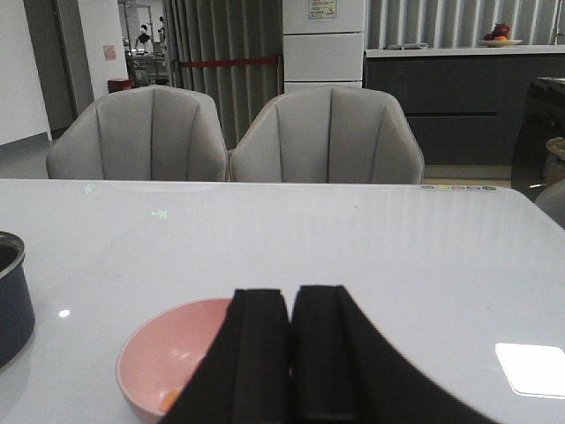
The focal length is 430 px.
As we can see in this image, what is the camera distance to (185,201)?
801mm

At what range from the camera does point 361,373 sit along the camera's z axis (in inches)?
3.00

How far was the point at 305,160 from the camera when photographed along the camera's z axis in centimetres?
113.4

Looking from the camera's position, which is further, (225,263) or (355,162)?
(355,162)

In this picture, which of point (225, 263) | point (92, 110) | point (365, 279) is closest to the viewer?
point (365, 279)

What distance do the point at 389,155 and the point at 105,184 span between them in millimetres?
643

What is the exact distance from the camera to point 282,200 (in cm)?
79.4

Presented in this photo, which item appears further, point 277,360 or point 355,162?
point 355,162

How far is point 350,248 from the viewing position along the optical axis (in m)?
0.604

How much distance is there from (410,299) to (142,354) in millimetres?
286

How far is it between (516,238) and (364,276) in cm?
25.3

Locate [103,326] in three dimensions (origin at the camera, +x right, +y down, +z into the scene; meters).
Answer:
(-0.189, 0.128, 0.451)

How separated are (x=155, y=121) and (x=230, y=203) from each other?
0.536 m

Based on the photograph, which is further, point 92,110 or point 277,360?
point 92,110

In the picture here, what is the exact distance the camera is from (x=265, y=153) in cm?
110.7

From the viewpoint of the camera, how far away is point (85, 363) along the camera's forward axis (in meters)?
0.399

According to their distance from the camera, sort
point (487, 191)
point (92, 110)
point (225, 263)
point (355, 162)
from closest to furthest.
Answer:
point (225, 263) < point (487, 191) < point (355, 162) < point (92, 110)

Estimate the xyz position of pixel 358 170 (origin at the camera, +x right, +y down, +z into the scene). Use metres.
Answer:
(0.185, -0.082, 1.099)

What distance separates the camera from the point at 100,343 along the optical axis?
0.425m

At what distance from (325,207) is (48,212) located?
0.486 metres

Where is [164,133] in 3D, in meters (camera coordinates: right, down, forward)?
(-0.331, -0.189, 1.183)

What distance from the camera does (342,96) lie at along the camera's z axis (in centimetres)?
112.7

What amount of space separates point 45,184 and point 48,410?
0.694 metres
